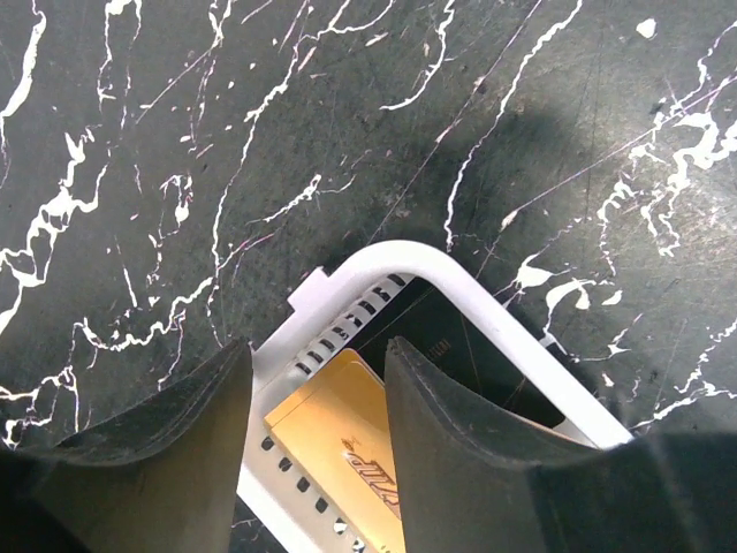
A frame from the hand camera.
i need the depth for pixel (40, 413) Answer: 243mm
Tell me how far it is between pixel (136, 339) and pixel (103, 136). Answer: 88mm
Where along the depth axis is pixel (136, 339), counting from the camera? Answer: 214mm
